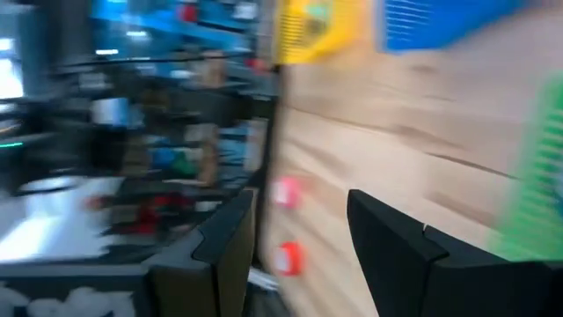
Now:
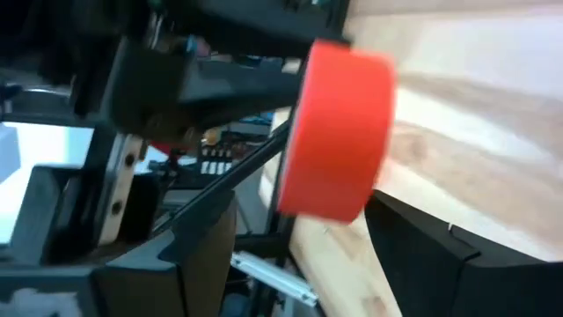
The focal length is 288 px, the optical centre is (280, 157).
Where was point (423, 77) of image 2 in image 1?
[309, 146]
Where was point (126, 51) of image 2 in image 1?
moved
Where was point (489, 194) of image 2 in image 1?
[330, 203]
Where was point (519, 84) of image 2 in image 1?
[334, 153]
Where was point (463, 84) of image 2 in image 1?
[321, 151]
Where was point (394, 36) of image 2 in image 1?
[298, 122]
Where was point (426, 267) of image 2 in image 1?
on the gripper
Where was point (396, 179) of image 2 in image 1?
[303, 200]
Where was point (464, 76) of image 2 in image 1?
[321, 147]
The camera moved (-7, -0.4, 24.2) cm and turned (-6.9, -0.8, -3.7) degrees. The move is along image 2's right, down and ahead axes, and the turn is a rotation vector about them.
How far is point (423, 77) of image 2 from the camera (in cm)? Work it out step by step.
Match in image 1: (309, 146)
Lens distortion: small
Corrected for the turn = (309, 146) rotated by (6.9, 0.8, 3.7) degrees = (315, 113)
Disparity in x = 315 - 423 = -108 px
Pixels from centre = 315 - 280 = 35 px
Depth = (focal length · move right - pixels from centre · move ahead) / disparity = (288 · (-7) - 35 · 24.2) / (-108) = (-2016 - 847) / (-108) = -2863 / (-108) = 26.5 cm
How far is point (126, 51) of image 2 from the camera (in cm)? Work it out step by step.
Match in image 1: it moved, so can't triangulate
Depth ≈ 10.0 cm
